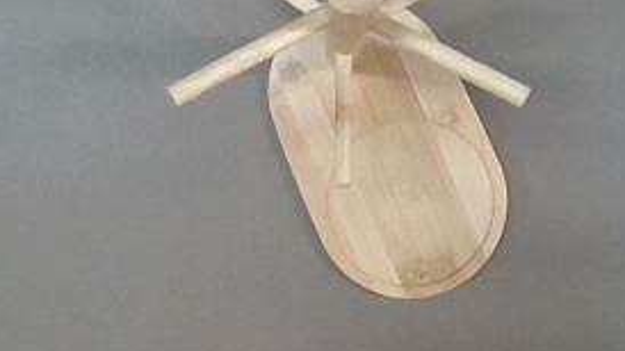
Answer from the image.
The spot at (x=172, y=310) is 0.0 centimeters above the tabletop.
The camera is 63.5 centimeters above the tabletop.
